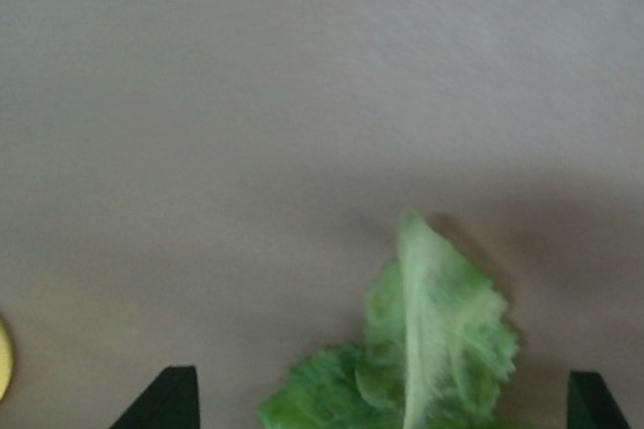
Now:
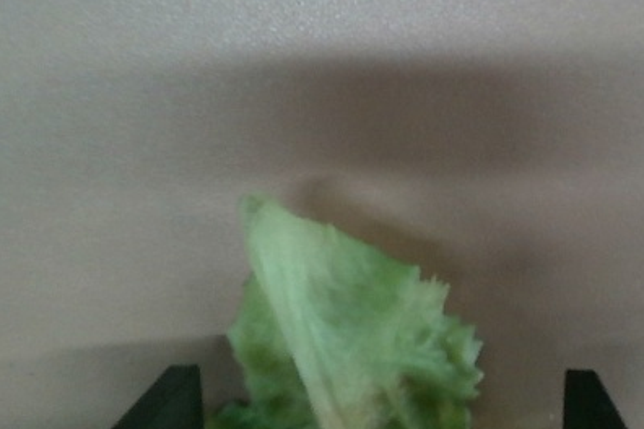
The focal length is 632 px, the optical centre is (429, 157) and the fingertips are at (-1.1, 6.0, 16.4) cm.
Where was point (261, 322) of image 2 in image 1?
[387, 292]
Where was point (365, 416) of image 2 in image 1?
[434, 367]
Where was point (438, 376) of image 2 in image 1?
[486, 357]
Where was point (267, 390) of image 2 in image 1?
[376, 338]
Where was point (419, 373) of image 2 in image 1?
[474, 352]
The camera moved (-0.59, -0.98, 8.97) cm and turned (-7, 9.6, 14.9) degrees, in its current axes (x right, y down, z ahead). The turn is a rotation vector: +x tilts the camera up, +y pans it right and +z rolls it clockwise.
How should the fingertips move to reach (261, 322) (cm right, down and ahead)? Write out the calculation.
Same point in image 1: (387, 292)
Lens distortion: small
Corrected for the turn = (387, 292) rotated by (7, -9.6, -14.9) degrees = (308, 236)
Shift in y = 236 - 322 = -86 px
Pixels from centre = 236 - 157 = 79 px
Depth = (focal length * move down - pixels from centre * move ahead) / shift = (632 * (-0.98) - 79 * 8.97) / (-86) = (-619.36 - 708.63) / (-86) = -1327.99 / (-86) = 15.4 cm
Right of the camera = (x - centre x) * depth / focal length = (261 - 429) * 15.4 / 632 = -4.1 cm
Down from the camera = (y - centre y) * depth / focal length = (322 - 157) * 15.4 / 632 = 4.0 cm
From the fingertips = (right, down, depth) - fingertips = (-4.1, 4.0, 15.4) - (-1.1, 6.0, 16.4) = (-3.0, -2.0, -1.0) cm
Would closing now pinch that exact spot? no
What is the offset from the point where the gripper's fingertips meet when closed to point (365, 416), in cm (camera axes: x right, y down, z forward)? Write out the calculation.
Same point in image 1: (434, 367)
Lens distortion: small
Corrected for the turn = (434, 367) rotated by (7, -9.6, -14.9) degrees = (373, 291)
Shift in y = 291 - 416 = -125 px
Pixels from centre = 291 - 157 = 134 px
Depth = (focal length * move down - pixels from centre * move ahead) / shift = (632 * (-0.98) - 134 * 8.97) / (-125) = (-619.36 - 1201.98) / (-125) = -1821.34 / (-125) = 14.6 cm
Right of the camera = (x - centre x) * depth / focal length = (365 - 429) * 14.6 / 632 = -1.5 cm
Down from the camera = (y - centre y) * depth / focal length = (416 - 157) * 14.6 / 632 = 6.0 cm
From the fingertips = (right, down, depth) - fingertips = (-1.5, 6.0, 14.6) - (-1.1, 6.0, 16.4) = (-0.4, 0.0, -1.8) cm
Would closing now pinch that exact spot? yes
